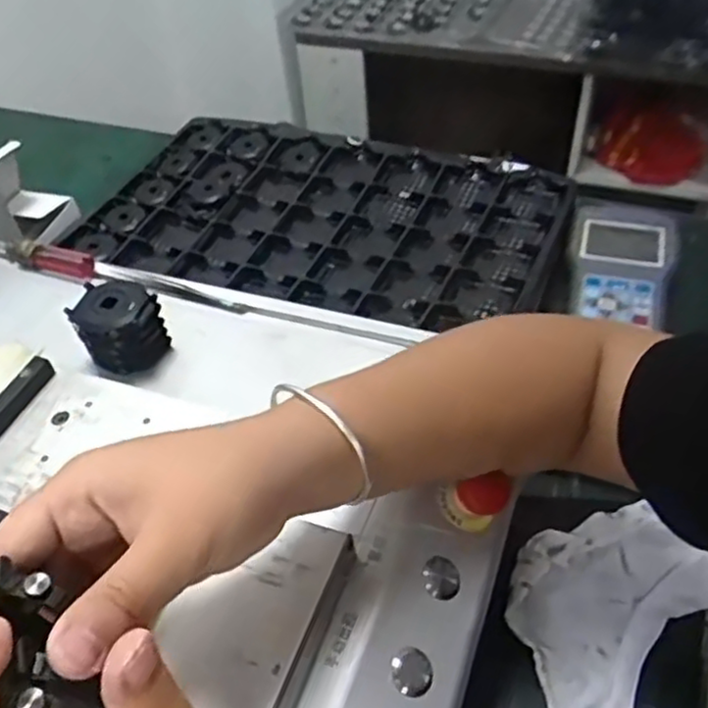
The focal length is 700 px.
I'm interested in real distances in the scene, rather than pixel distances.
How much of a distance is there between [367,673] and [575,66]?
1467mm

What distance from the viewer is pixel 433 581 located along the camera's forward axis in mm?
370

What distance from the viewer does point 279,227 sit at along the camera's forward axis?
77.2 cm

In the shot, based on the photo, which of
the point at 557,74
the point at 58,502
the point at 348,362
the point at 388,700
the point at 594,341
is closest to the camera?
the point at 58,502

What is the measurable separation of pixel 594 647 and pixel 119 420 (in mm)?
341

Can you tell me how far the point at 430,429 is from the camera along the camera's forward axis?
13.30 inches

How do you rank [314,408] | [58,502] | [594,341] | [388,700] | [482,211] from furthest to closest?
[482,211], [594,341], [388,700], [314,408], [58,502]

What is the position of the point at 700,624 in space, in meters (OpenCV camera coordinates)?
(0.236, 0.184, 0.479)

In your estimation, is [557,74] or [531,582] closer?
[531,582]

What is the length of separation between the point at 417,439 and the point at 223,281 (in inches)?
17.28

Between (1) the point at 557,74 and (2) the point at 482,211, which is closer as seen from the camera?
(2) the point at 482,211

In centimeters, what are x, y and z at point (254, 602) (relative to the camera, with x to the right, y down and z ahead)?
(-4.7, 11.8, 33.5)

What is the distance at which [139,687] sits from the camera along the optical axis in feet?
0.637

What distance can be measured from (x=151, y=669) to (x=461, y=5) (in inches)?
67.95

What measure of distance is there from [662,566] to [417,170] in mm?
513

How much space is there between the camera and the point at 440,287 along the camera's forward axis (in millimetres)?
686

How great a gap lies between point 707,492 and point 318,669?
0.723ft

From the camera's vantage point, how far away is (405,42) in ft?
4.908

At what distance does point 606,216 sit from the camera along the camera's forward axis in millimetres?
756

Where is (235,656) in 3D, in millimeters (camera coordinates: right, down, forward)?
(-53, 136, 318)

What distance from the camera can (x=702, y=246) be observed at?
2.549 ft

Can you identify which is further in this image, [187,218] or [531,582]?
[187,218]

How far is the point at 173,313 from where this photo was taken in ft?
1.670
